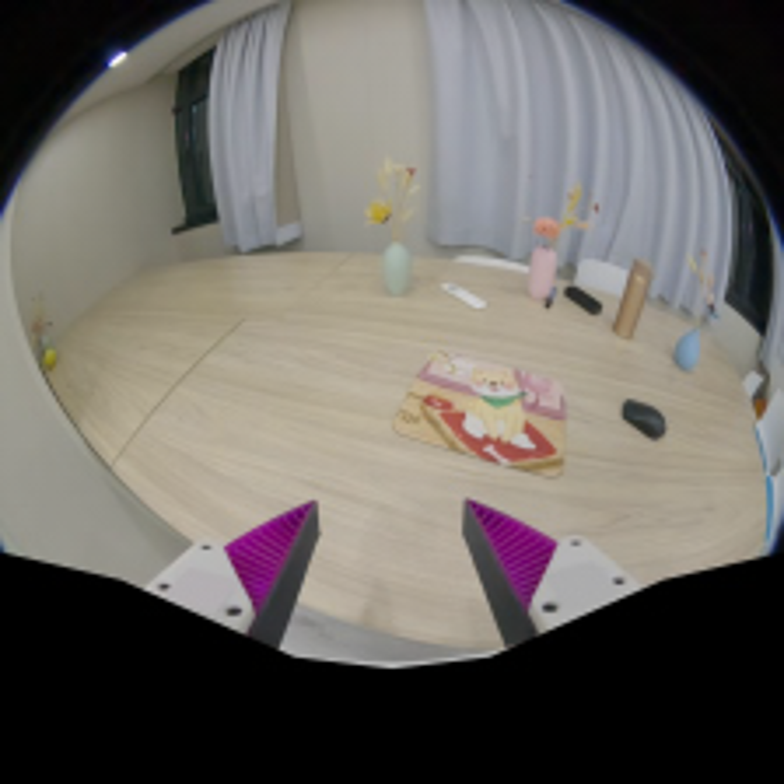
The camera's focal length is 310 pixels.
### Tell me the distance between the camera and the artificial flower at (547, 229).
It's 572 mm away.

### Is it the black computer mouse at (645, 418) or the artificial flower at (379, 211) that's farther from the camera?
The artificial flower.

